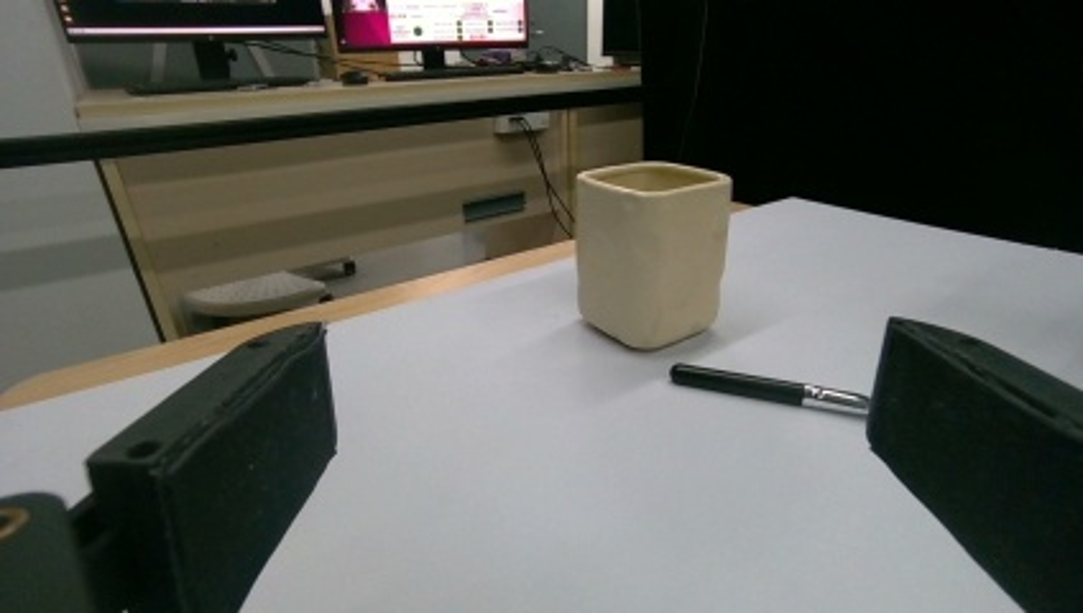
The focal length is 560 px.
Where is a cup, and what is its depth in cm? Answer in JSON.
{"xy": [652, 254], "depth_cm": 33.1}
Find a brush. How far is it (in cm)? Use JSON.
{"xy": [767, 386], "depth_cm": 31.1}
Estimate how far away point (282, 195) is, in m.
1.32
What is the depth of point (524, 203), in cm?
168.0
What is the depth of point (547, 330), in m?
0.40
